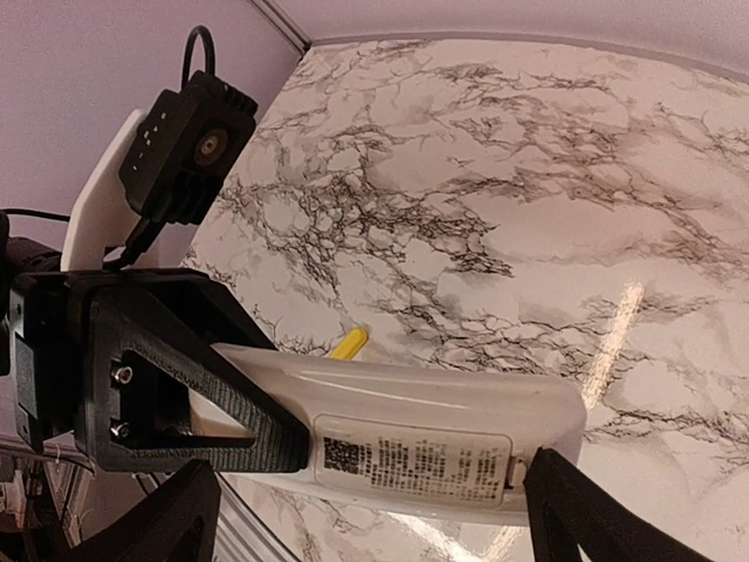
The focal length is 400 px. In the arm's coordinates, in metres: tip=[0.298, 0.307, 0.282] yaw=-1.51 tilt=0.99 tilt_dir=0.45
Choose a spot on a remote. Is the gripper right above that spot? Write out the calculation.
Remote: at (410, 422)
Going straight down, the gripper lands at: (397, 476)
Gap right in the image ~ 0.006 m
Gap up in the image ~ 0.016 m
Image right, in the arm's axes = (cos(yaw), sin(yaw)) = (cos(-1.51), sin(-1.51)) = (0.061, -0.998)
Image up, in the arm's axes = (-sin(yaw), cos(yaw)) = (0.998, 0.061)
Move = gap right * image right + gap up * image up = 0.006 * (0.061, -0.998) + 0.016 * (0.998, 0.061) = (0.016, -0.005) m
New position = tip + move = (0.298, 0.307) + (0.016, -0.005) = (0.314, 0.302) m
Length of the move = sqrt(0.016**2 + (-0.005)**2) = 0.017 m
Lined up (within 0.02 m)? 0.017 < 0.02, so yes
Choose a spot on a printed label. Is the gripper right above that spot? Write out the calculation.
Printed label: at (410, 461)
Going straight down, the gripper lands at: (397, 476)
Gap right in the image ~ 0.003 m
Gap up in the image ~ 0.005 m
Image right, in the arm's axes = (cos(yaw), sin(yaw)) = (cos(-1.51), sin(-1.51)) = (0.061, -0.998)
Image up, in the arm's axes = (-sin(yaw), cos(yaw)) = (0.998, 0.061)
Move = gap right * image right + gap up * image up = 0.003 * (0.061, -0.998) + 0.005 * (0.998, 0.061) = (0.005, -0.003) m
New position = tip + move = (0.298, 0.307) + (0.005, -0.003) = (0.303, 0.304) m
Length of the move = sqrt(0.005**2 + (-0.003)**2) = 0.006 m
Lined up (within 0.02 m)? 0.006 < 0.02, so yes
